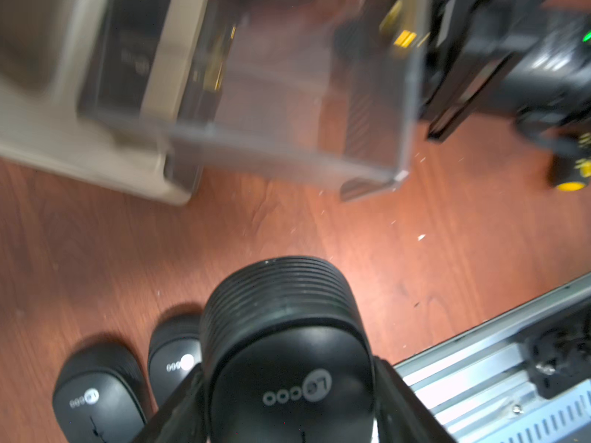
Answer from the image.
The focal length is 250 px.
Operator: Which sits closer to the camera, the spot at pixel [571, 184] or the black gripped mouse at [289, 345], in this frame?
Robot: the black gripped mouse at [289, 345]
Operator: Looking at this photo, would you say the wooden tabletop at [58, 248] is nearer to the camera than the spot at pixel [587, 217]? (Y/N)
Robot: Y
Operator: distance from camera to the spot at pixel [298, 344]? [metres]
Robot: 0.073 meters
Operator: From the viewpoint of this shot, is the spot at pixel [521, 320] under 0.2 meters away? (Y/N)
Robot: N
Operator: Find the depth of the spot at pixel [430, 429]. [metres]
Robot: 0.061 meters
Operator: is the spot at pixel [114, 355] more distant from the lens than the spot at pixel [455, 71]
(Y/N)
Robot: Y
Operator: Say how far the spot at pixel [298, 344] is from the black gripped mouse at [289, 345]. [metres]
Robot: 0.003 meters
